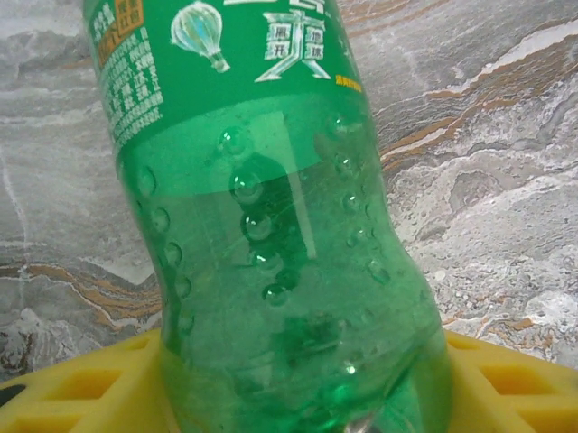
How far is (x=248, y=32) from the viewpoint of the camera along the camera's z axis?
6.0 centimetres

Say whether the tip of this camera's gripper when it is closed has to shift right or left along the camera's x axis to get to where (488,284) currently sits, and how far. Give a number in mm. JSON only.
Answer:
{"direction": "right", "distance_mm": 63}

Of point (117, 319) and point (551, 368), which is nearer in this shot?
point (551, 368)

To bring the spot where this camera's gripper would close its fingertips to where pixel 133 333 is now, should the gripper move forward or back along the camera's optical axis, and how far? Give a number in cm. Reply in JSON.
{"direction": "forward", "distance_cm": 2.1}

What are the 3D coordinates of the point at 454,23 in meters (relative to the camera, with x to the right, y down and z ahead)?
(0.058, -0.070, 0.127)

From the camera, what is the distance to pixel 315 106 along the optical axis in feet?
0.209

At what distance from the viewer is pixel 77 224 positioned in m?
0.118

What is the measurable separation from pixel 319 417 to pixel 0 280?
0.387ft

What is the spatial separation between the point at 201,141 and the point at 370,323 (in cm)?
4.2

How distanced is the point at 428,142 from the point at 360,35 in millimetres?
46

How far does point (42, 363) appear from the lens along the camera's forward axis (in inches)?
4.44

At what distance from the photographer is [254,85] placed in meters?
0.060

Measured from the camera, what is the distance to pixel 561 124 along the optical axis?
0.122 metres

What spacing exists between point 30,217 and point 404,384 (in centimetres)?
12.6

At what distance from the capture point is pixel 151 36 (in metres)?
0.061

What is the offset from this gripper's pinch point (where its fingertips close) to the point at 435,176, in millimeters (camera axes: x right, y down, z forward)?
(47, -49, 27)

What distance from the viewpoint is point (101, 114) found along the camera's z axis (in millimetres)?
123

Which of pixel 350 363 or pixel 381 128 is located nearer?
pixel 350 363

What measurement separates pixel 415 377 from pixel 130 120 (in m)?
0.069

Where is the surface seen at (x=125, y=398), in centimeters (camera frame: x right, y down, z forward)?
(-2.9, 3.2, 6.1)

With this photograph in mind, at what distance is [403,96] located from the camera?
4.86 inches

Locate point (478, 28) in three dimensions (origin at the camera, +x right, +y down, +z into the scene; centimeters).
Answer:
(6.7, -6.8, 12.6)

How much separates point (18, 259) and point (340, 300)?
0.115 meters

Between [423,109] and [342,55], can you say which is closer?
[342,55]

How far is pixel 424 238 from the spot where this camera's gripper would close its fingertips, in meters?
0.056
